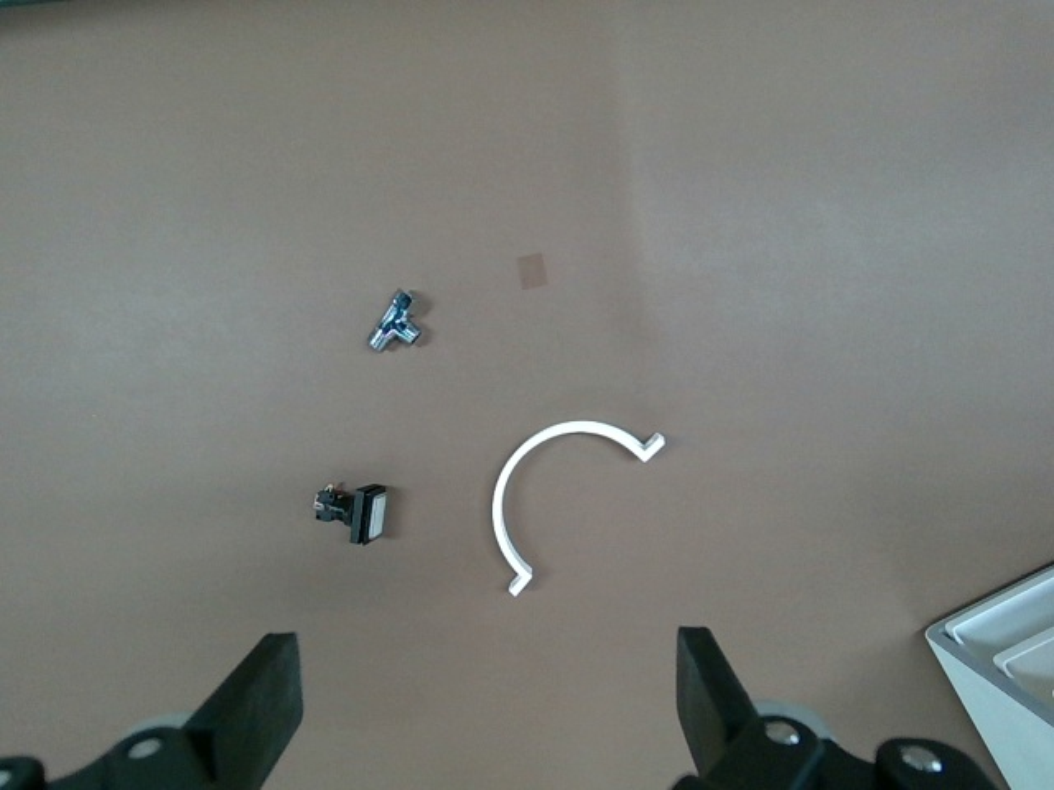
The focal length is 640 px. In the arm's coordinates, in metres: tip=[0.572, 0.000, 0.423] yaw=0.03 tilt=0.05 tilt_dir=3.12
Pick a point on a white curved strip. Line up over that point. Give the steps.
White curved strip: at (501, 496)
Spot straight below the gripper: (543, 430)
Error right in the picture ≈ -0.039 m
Error up in the picture ≈ -0.058 m
Picture right, in the arm's axes = (cos(yaw), sin(yaw)) = (cos(0.03), sin(0.03)) = (1.000, 0.030)
Picture up, in the arm's axes = (-sin(yaw), cos(yaw)) = (-0.030, 1.000)
Move = error right × picture right + error up × picture up = -0.039 × (1.000, 0.030) + (-0.058) × (-0.030, 1.000) = (-0.037, -0.059) m
Target = tip + move = (0.572, 0.000) + (-0.037, -0.059) = (0.535, -0.059) m
Length of the move = √((-0.037)² + (-0.059)²) = 0.070 m
Lined up before the move (within 0.02 m)? 0.070 ≥ 0.02, so no
